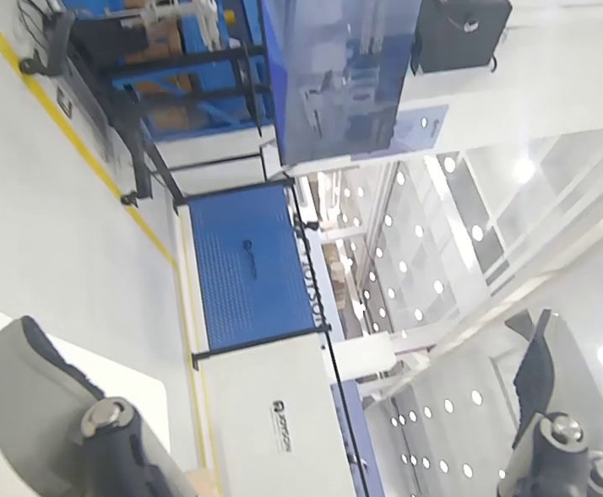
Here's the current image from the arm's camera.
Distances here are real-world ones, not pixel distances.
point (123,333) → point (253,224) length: 1.82 m
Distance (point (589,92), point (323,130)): 2.72 m
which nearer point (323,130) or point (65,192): point (65,192)
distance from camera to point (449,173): 6.23 m
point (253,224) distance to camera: 3.87 m
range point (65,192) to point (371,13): 1.74 m
